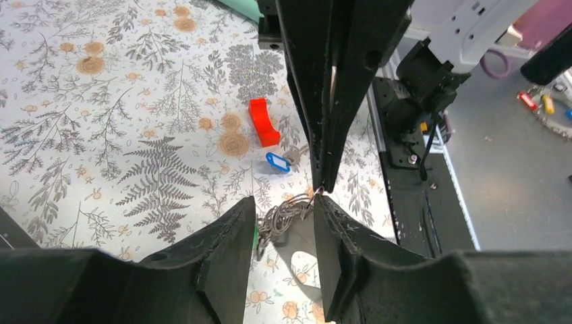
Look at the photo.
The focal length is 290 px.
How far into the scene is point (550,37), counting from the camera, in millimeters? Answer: 696 millimeters
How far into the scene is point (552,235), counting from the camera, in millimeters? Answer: 461 millimeters
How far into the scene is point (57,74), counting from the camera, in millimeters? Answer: 435 millimeters
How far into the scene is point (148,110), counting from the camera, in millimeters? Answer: 435 millimeters
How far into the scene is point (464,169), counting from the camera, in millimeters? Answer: 495 millimeters
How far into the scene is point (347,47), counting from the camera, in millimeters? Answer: 115 millimeters
